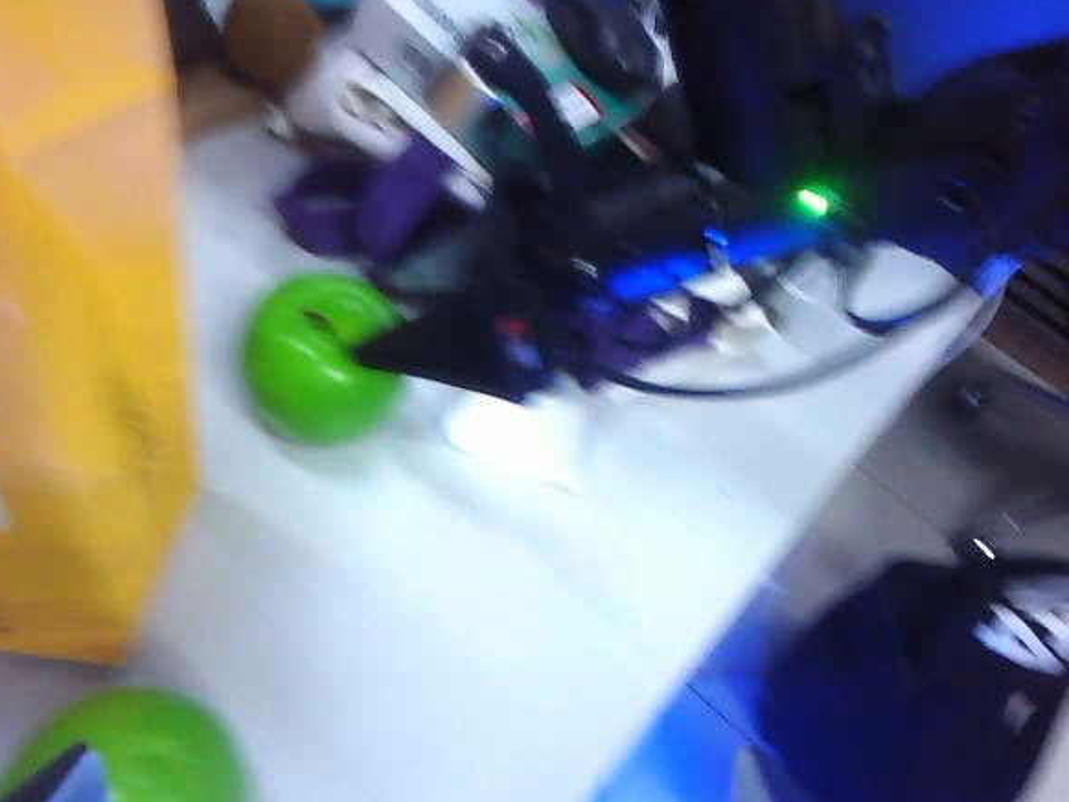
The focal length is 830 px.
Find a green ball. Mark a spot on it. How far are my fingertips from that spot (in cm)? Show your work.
Where the fingertips would meet: at (414, 758), depth ~ 9.5 cm
Green ball: at (315, 394), depth ~ 37.6 cm
Ahead = object depth - fingertip depth = 37.6 - 9.5 = 28.1 cm
Right of the fingertips ~ -7.2 cm
Down from the fingertips ~ -5.1 cm
Total distance = sqrt(ahead**2 + right**2 + down**2) = sqrt(28.1**2 + (-7.2)**2 + (-5.1)**2) = 29.5 cm
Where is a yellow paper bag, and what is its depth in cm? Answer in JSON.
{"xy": [45, 444], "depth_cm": 22.1}
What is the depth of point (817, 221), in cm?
31.2
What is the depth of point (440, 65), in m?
0.466
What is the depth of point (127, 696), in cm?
27.7
